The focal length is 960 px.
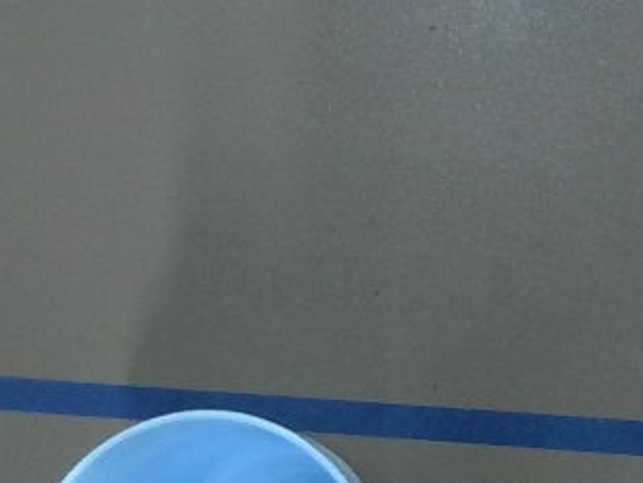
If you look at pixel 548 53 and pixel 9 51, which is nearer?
pixel 548 53

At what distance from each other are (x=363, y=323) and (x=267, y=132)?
6.6cm

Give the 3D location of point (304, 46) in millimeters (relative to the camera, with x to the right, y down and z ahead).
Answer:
(-5, -60, 300)

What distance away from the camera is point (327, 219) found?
0.956 ft

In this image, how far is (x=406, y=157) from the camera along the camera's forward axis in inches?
11.43

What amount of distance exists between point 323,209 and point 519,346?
0.072m

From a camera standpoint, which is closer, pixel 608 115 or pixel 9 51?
pixel 608 115

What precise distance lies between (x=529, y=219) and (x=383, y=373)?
63mm

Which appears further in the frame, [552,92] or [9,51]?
[9,51]

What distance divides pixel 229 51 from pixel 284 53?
0.056ft

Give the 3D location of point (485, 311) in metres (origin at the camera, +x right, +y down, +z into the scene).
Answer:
(0.049, 0.021, 0.280)

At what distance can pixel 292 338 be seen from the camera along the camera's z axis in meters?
0.288

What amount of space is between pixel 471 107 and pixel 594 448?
0.353 ft

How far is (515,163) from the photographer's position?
0.285 meters

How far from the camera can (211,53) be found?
0.304 meters

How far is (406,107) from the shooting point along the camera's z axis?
29.2 cm

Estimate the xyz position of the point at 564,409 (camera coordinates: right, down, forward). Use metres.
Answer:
(0.071, 0.049, 0.273)

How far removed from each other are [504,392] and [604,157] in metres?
0.076

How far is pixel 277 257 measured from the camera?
0.292m

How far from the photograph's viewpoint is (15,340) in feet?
0.987

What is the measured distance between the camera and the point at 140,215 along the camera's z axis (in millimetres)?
300
